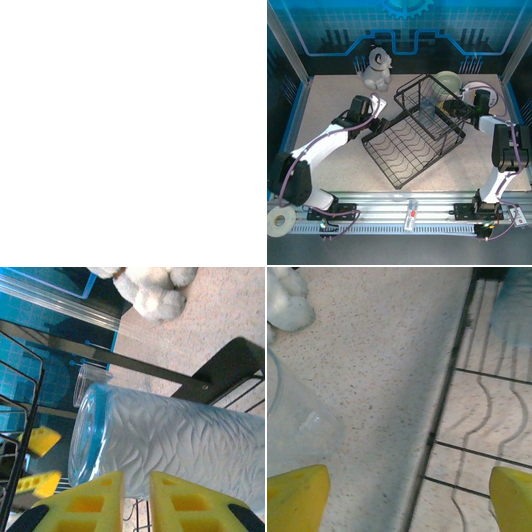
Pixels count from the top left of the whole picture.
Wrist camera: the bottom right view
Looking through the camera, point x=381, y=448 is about 0.253 m away.
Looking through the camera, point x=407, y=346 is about 0.299 m away.
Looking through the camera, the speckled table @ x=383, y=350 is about 0.302 m away.
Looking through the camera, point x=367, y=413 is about 0.271 m away.
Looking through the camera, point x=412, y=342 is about 0.301 m away.
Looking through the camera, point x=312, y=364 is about 0.308 m away.
